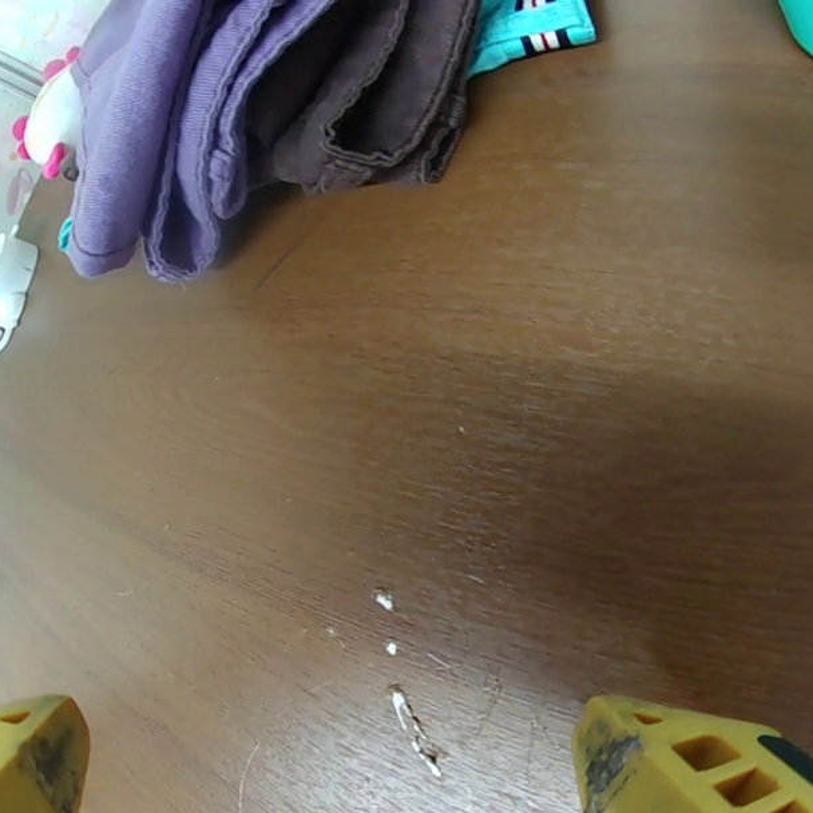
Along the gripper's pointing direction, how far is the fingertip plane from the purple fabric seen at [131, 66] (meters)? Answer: approx. 0.147 meters
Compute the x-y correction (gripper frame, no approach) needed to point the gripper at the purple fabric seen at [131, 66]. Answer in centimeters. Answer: left: 8.2 centimeters, then up: 13.6 centimeters
